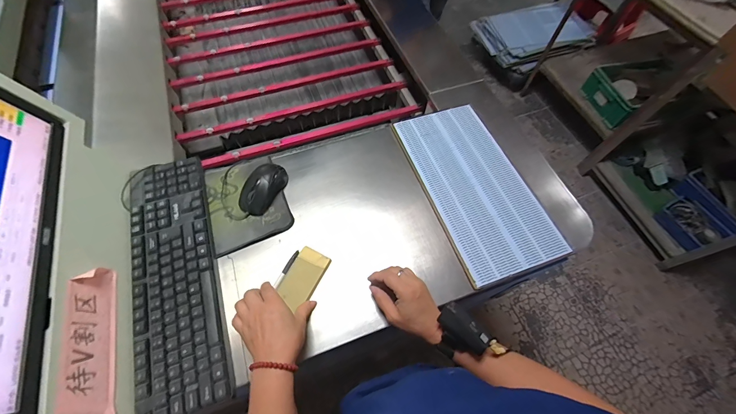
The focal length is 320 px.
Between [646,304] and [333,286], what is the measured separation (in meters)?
1.628

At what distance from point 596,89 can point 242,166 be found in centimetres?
186.2

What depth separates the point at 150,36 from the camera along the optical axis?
3.059 feet

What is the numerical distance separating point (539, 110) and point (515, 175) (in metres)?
1.779

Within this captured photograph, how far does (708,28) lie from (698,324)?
4.053 ft

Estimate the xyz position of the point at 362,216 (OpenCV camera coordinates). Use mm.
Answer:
(-10, 17, 598)

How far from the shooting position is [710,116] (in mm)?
1523

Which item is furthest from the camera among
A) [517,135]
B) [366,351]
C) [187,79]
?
[187,79]

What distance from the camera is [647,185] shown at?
159.5 centimetres

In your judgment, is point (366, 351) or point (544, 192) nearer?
point (366, 351)

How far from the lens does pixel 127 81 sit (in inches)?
31.63

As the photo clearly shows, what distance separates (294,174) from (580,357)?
1.443 metres

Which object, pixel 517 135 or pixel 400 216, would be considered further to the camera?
pixel 517 135

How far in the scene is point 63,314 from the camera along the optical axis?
0.399 m

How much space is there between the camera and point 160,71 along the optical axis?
868 mm

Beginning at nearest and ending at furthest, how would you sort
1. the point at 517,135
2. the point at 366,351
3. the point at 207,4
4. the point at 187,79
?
the point at 366,351 → the point at 517,135 → the point at 187,79 → the point at 207,4

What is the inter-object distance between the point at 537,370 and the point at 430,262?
0.211 m

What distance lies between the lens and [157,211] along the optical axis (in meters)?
0.558

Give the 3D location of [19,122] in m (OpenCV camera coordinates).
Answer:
(-0.506, -0.123, 0.462)

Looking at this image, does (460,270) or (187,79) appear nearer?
(460,270)

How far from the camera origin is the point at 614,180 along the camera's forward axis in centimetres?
165.2

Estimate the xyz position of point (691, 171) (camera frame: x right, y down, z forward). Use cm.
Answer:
(162.5, -17.9, 159.3)

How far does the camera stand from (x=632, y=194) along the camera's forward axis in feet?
5.167
